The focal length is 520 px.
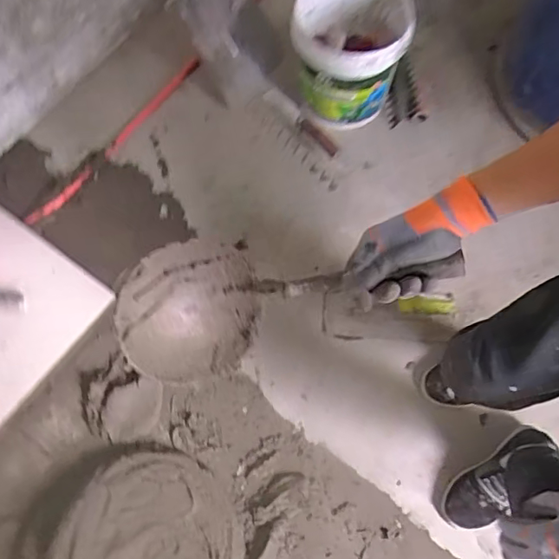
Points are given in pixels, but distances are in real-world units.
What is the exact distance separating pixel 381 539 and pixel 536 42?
1001 millimetres

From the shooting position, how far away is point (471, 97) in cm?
124.3

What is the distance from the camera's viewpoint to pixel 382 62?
1.08m

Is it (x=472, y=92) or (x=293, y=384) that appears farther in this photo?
(x=472, y=92)

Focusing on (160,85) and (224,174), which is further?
(160,85)

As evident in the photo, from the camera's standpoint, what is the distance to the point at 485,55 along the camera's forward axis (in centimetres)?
129.8

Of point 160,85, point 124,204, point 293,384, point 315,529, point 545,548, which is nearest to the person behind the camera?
point 545,548

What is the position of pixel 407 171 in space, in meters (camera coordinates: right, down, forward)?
(0.294, -0.246, 1.221)

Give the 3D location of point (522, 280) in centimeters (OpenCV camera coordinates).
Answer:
(50.9, 0.4, 110.3)

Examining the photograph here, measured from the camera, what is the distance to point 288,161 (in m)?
1.24

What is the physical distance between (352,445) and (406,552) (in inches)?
8.22

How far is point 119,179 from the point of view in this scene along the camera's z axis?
122.3 cm

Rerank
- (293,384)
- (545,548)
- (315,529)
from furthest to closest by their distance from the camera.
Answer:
(293,384) > (315,529) > (545,548)

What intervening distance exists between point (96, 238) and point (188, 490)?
1.880 ft

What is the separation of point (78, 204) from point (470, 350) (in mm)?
919

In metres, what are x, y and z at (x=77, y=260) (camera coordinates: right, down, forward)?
(-0.437, -0.039, 1.126)

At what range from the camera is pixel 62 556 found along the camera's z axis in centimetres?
86.1

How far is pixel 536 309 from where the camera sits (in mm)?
584

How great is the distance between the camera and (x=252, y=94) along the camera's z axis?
1.31 meters

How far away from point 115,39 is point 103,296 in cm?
68.0

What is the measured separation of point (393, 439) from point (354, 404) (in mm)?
102

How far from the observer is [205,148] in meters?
1.27
